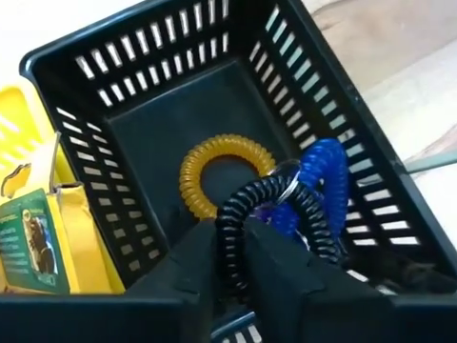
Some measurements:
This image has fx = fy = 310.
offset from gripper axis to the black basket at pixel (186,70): Left: 1.9 cm, up: 5.1 cm.
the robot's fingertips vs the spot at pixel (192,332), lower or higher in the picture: Higher.
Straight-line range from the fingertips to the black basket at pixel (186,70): 9.6 cm.
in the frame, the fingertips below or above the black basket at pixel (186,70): Below.
